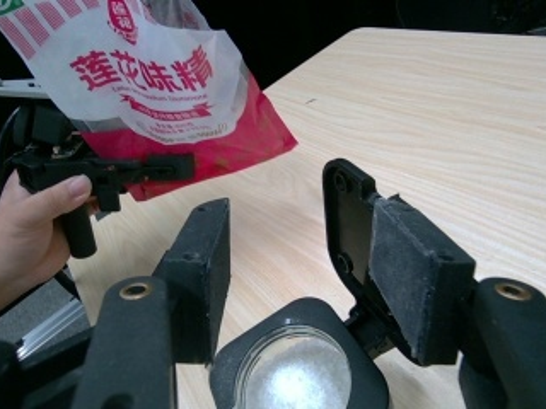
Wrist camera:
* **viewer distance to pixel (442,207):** 316 millimetres.
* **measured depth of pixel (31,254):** 295 millimetres.
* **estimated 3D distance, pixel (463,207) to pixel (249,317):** 199 millimetres.
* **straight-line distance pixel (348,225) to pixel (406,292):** 82 millimetres.
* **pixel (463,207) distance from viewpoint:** 309 millimetres.
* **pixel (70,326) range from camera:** 1255 millimetres.
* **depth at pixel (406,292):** 84 millimetres.
